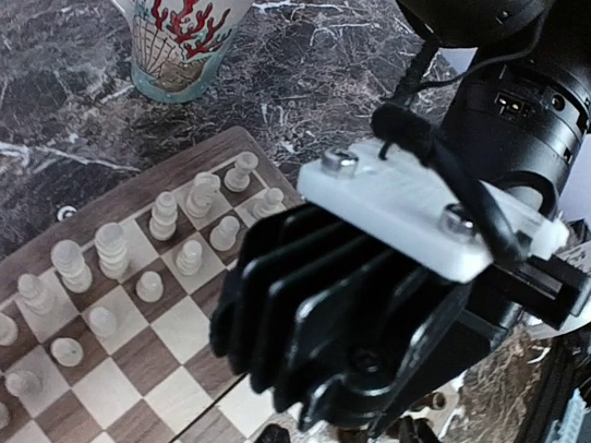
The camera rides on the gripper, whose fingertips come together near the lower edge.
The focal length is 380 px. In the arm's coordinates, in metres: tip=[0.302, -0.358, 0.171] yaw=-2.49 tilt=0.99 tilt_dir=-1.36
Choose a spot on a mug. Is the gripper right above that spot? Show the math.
Mug: pixel (183, 19)
Going straight down, the gripper lands at: (222, 417)
Error right in the picture ≈ -0.077 m
Error up in the picture ≈ 0.222 m
Picture right, in the arm's axes = (cos(yaw), sin(yaw)) = (cos(-2.49), sin(-2.49)) = (-0.795, -0.606)
Picture up, in the arm's axes = (-sin(yaw), cos(yaw)) = (0.606, -0.795)
Move = error right × picture right + error up × picture up = -0.077 × (-0.795, -0.606) + 0.222 × (0.606, -0.795) = (0.196, -0.130) m
Target = tip + move = (0.302, -0.358) + (0.196, -0.130) = (0.498, -0.488) m
Distance to move = √(0.196² + (-0.130)²) = 0.235 m
Lined up (within 0.02 m)? 0.235 ≥ 0.02, so no
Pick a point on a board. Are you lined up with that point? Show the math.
Board: pixel (152, 420)
Going straight down, the gripper lands at: (222, 417)
Error right in the picture ≈ -0.041 m
Error up in the picture ≈ -0.005 m
Picture right, in the arm's axes = (cos(yaw), sin(yaw)) = (cos(-2.49), sin(-2.49)) = (-0.795, -0.606)
Picture up, in the arm's axes = (-sin(yaw), cos(yaw)) = (0.606, -0.795)
Move = error right × picture right + error up × picture up = -0.041 × (-0.795, -0.606) + (-0.005) × (0.606, -0.795) = (0.030, 0.029) m
Target = tip + move = (0.302, -0.358) + (0.030, 0.029) = (0.332, -0.329) m
Distance to move = √(0.030² + 0.029²) = 0.042 m
Lined up (within 0.02 m)? 0.042 ≥ 0.02, so no
